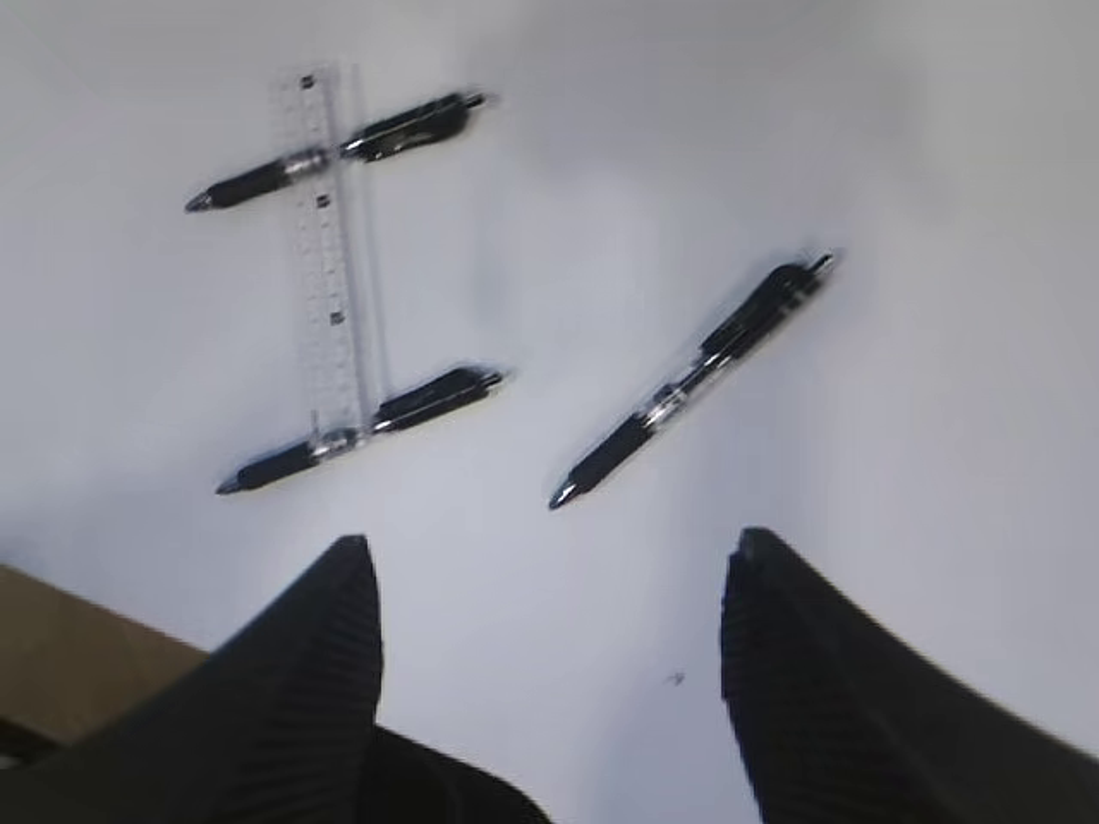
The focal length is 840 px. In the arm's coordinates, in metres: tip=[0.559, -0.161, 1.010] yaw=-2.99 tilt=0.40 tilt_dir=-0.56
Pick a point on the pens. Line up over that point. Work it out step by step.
Pens: pixel (687, 380)
Where the gripper would land: (702, 354)
Gap right in the picture ≈ -0.005 m
Gap up in the picture ≈ -0.009 m
Picture right, in the arm's axes = (cos(yaw), sin(yaw)) = (cos(-2.99), sin(-2.99)) = (-0.989, -0.151)
Picture up, in the arm's axes = (-sin(yaw), cos(yaw)) = (0.151, -0.989)
Move = gap right × picture right + gap up × picture up = -0.005 × (-0.989, -0.151) + (-0.009) × (0.151, -0.989) = (0.004, 0.010) m
Target = tip + move = (0.559, -0.161) + (0.004, 0.010) = (0.563, -0.151) m
Distance to move = √(0.004² + 0.010²) = 0.011 m
Lined up before the move (within 0.02 m)? 0.011 < 0.02, so yes
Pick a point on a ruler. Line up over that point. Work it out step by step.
Ruler: pixel (328, 260)
Where the gripper would land: (702, 354)
Gap right in the picture ≈ -0.164 m
Gap up in the picture ≈ 0.034 m
Picture right, in the arm's axes = (cos(yaw), sin(yaw)) = (cos(-2.99), sin(-2.99)) = (-0.989, -0.151)
Picture up, in the arm's axes = (-sin(yaw), cos(yaw)) = (0.151, -0.989)
Move = gap right × picture right + gap up × picture up = -0.164 × (-0.989, -0.151) + 0.034 × (0.151, -0.989) = (0.167, -0.009) m
Target = tip + move = (0.559, -0.161) + (0.167, -0.009) = (0.726, -0.170) m
Distance to move = √(0.167² + (-0.009)²) = 0.167 m
Lined up before the move (within 0.02 m)? 0.167 ≥ 0.02, so no
